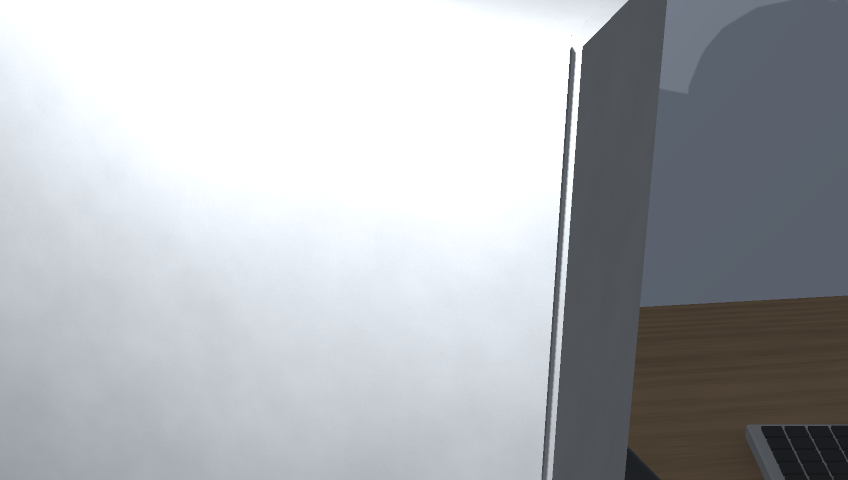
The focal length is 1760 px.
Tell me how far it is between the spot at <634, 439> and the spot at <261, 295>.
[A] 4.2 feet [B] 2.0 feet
[B] 2.0 feet

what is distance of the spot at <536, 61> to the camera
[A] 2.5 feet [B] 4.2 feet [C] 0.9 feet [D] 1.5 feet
[A] 2.5 feet

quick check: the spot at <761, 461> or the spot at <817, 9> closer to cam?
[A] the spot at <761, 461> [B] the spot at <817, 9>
[A] the spot at <761, 461>

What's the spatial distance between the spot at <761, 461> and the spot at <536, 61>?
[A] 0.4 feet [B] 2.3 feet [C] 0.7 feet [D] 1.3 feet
[B] 2.3 feet

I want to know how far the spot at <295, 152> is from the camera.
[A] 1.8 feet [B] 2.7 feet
[B] 2.7 feet

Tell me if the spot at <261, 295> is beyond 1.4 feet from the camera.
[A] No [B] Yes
[B] Yes

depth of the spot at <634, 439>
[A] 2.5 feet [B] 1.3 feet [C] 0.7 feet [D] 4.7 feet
[D] 4.7 feet

